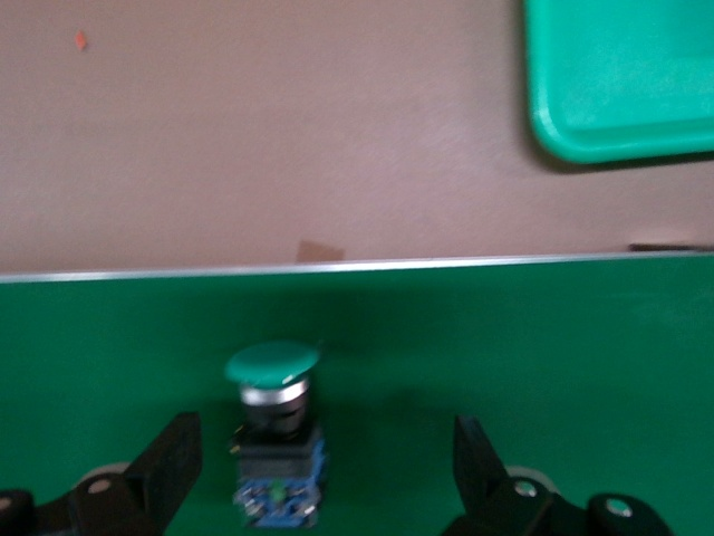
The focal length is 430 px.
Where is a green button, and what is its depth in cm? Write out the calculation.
Position in the image: (269, 365)
Opposite edges: (227, 365), (314, 365)
Span in the image = 314 - 227 = 87 px
Real span ≈ 4.0 cm
Distance = focal length * real span / span in the image = 430 * 4.0 / 87 = 19.8 cm
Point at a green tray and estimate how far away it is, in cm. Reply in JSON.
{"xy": [620, 75], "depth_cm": 24.9}
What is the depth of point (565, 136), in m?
0.23
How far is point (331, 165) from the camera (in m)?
0.27
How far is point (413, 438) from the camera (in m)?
0.20
